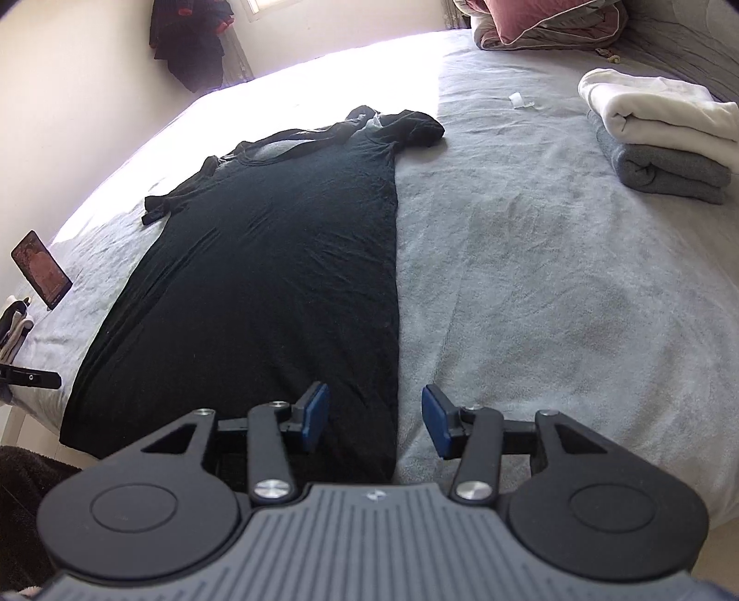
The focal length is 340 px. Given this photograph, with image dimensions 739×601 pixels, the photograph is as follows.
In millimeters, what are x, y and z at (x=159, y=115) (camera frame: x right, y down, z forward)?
(-1548, -1376, 1826)

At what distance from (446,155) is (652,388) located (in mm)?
317

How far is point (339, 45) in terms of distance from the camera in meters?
2.050

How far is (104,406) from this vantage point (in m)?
0.249

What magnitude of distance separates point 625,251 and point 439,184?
18.6 cm

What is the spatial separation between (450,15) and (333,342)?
8.228 ft

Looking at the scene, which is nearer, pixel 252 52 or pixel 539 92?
pixel 539 92

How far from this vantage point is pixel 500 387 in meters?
0.180

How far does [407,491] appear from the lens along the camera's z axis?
0.056 meters

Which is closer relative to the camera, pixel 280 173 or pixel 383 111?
pixel 280 173

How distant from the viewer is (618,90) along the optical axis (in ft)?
0.717

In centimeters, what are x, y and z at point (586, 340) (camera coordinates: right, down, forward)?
(12.8, 2.0, 17.9)

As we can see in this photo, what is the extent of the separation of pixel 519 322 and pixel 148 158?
4.294 feet

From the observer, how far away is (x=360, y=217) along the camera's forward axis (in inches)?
12.29

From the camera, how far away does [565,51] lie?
625mm

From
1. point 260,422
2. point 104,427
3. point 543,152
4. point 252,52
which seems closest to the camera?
point 260,422

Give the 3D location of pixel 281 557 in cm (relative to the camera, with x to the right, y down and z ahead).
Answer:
(-1.4, 3.7, 4.0)

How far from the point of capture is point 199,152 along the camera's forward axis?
0.705 m

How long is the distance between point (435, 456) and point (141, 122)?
8.604 ft

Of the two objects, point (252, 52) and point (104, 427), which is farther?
point (252, 52)

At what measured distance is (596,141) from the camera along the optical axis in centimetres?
32.5

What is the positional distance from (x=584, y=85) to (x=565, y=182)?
0.168 meters

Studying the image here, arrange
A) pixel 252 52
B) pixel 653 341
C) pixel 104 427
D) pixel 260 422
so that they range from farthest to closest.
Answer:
1. pixel 252 52
2. pixel 104 427
3. pixel 653 341
4. pixel 260 422
